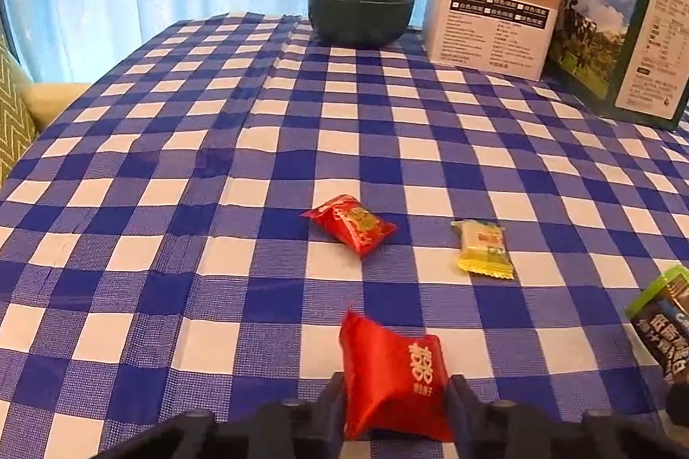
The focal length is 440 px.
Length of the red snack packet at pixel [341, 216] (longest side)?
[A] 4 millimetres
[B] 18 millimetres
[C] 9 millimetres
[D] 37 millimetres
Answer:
[D] 37 millimetres
